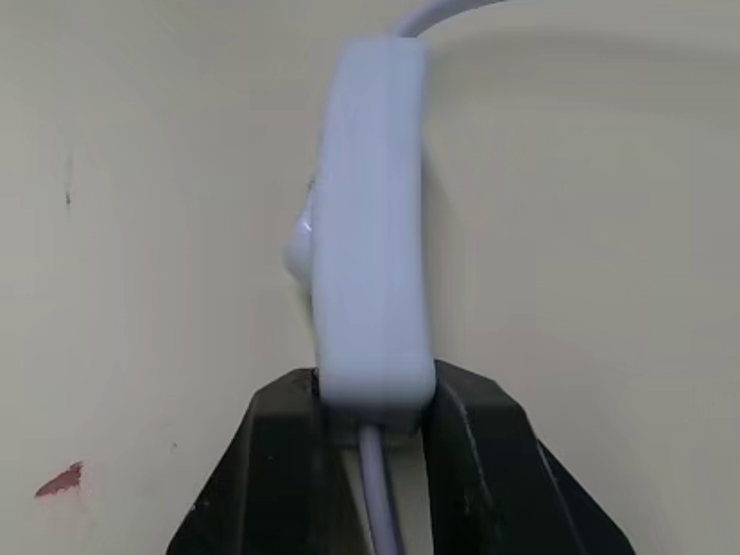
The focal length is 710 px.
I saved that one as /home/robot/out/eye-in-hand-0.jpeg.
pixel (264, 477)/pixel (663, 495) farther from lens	Pixel (663, 495)
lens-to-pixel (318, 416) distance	0.08 m
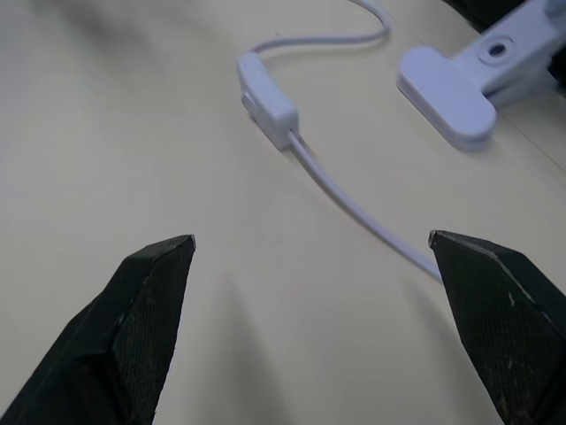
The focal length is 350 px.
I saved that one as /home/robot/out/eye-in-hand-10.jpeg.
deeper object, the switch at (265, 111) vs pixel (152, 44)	Pixel (152, 44)
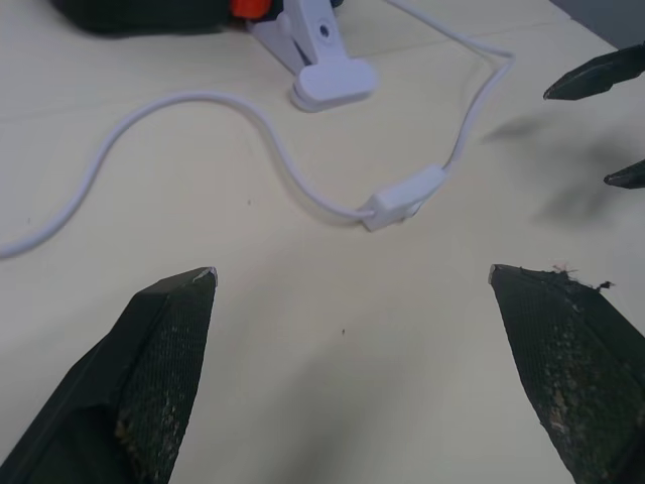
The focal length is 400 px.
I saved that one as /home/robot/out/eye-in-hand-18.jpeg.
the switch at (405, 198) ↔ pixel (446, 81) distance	0.19 m
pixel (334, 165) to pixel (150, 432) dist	0.20 m
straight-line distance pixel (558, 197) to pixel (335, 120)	0.18 m
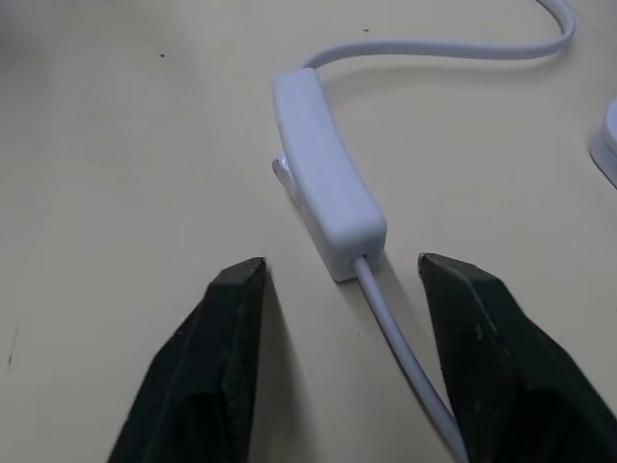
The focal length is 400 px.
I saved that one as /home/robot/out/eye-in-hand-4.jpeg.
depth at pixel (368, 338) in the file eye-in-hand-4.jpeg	0.10 m
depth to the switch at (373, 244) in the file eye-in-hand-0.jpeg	0.09 m
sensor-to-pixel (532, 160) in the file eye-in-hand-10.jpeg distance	0.20 m
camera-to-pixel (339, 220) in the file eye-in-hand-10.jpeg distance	0.17 m
